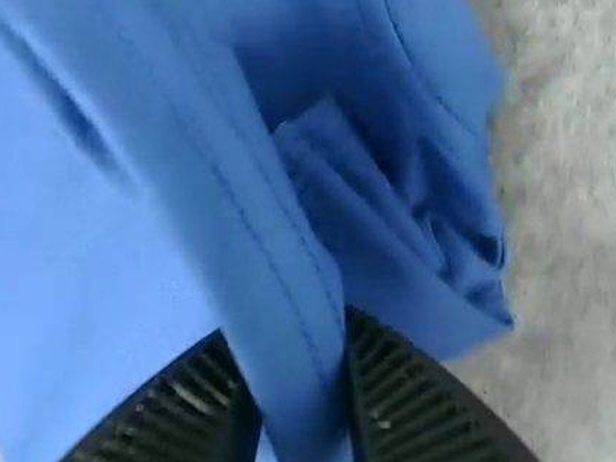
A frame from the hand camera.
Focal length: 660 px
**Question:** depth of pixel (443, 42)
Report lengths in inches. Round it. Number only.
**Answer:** 7

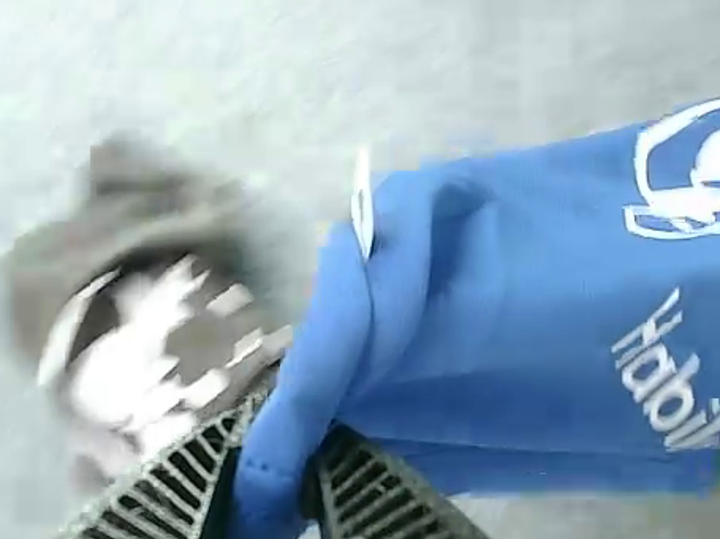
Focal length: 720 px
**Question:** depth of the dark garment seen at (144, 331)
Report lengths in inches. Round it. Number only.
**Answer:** 12

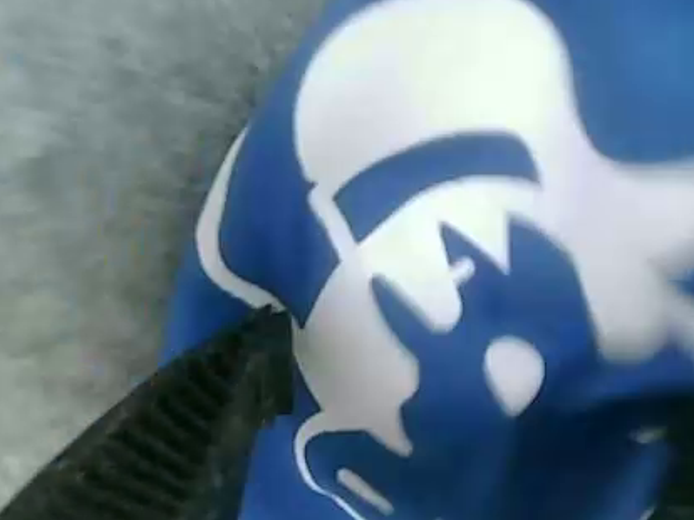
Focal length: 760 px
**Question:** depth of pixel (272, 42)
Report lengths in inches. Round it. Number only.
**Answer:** 4

